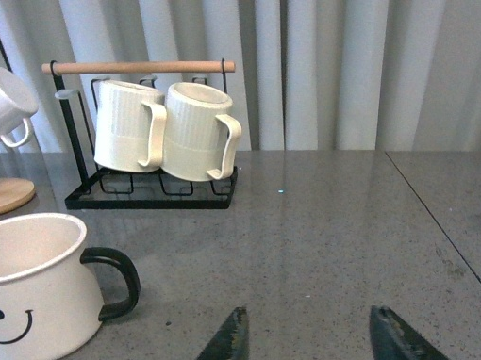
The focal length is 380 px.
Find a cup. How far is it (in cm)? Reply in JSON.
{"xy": [33, 301], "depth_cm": 24.6}
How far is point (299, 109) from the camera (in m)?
0.683
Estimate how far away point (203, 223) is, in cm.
46.7
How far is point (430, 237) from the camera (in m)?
0.432
